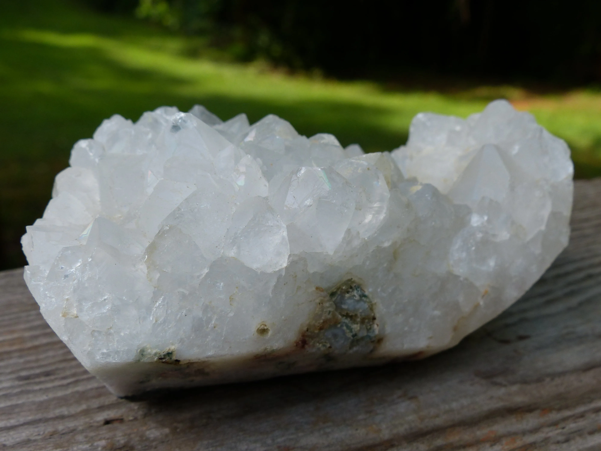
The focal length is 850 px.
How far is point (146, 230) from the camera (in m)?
0.16
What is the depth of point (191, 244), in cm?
15.2
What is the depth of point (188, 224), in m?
0.15
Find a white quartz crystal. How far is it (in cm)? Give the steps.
Position in the image: (291, 243)
Edges: (26, 273), (569, 210)
Size in pixels = √((569 − 26)² + (273 − 210)²) = 547 px
Physical size ≈ 10.5 cm
Depth = focal length × physical size / size in pixels = 850 × 10.5 / 547 = 16.3 cm
